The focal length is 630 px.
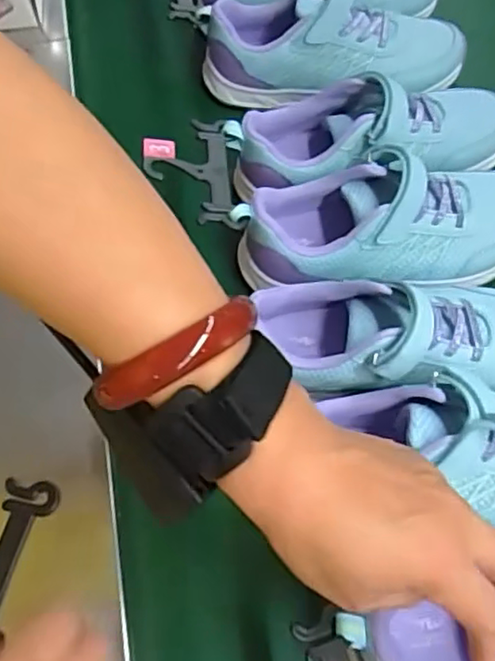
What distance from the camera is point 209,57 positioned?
21.80 inches

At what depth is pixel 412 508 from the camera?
0.243 metres

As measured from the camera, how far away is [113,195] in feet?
0.737

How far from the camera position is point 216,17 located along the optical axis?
522 millimetres

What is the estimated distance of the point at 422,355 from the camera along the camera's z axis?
15.61 inches

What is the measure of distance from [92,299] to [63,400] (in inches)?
12.40

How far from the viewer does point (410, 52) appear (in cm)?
53.1

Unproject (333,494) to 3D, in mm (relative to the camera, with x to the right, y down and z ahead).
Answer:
(33, 62, 243)

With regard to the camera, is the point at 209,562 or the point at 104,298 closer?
the point at 104,298

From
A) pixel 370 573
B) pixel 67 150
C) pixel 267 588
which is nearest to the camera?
pixel 67 150

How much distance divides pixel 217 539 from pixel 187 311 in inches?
9.46

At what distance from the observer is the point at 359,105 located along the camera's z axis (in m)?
0.503

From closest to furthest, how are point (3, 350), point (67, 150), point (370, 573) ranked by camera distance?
point (67, 150) → point (370, 573) → point (3, 350)

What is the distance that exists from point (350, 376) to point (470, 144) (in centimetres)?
23.5

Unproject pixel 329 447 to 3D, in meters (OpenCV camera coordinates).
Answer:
(0.033, 0.046, 0.250)

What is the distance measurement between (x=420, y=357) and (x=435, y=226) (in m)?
0.108

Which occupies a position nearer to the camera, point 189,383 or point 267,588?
point 189,383

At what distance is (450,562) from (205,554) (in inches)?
8.72

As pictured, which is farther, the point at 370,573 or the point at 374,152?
the point at 374,152

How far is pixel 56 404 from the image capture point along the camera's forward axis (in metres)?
0.515

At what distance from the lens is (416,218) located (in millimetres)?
438

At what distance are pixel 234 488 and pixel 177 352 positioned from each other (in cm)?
6.0

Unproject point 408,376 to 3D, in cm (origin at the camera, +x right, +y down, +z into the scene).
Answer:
(10.4, 3.0, 40.3)
